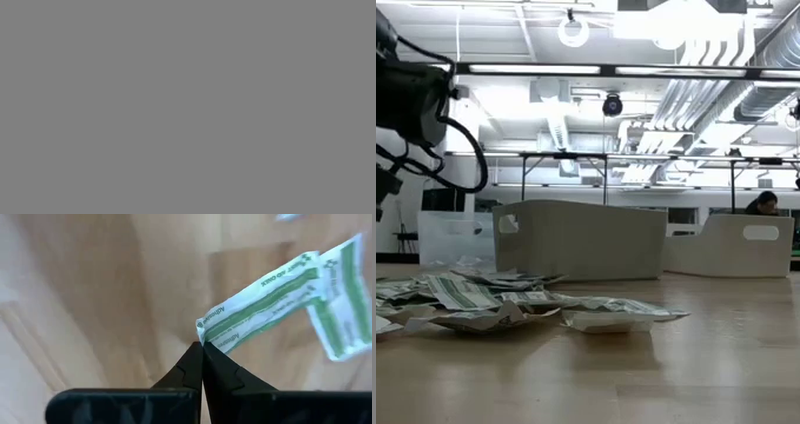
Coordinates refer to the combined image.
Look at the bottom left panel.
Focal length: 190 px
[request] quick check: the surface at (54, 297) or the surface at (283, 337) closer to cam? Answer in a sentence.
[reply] When the surface at (54, 297) and the surface at (283, 337) are compared by distance to the camera, the closer is the surface at (54, 297).
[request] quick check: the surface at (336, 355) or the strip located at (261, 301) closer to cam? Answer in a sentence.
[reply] When the surface at (336, 355) and the strip located at (261, 301) are compared by distance to the camera, the closer is the strip located at (261, 301).
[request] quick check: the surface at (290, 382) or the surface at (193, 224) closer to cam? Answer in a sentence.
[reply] When the surface at (290, 382) and the surface at (193, 224) are compared by distance to the camera, the closer is the surface at (193, 224).
